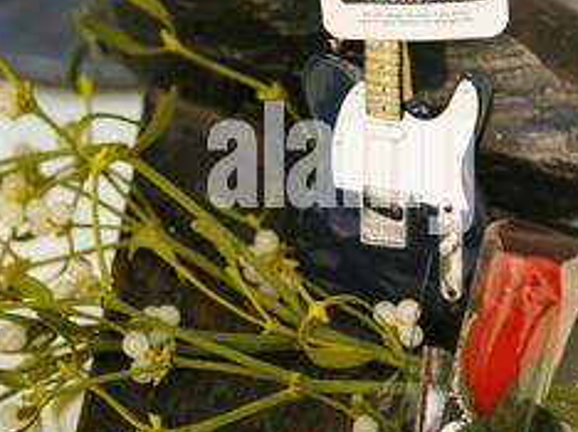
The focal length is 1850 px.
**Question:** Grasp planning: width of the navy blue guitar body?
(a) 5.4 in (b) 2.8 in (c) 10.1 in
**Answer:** b

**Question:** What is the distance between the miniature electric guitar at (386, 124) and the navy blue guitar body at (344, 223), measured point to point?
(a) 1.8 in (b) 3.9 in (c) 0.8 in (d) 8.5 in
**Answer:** a

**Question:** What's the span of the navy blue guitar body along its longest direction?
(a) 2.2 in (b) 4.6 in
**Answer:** b

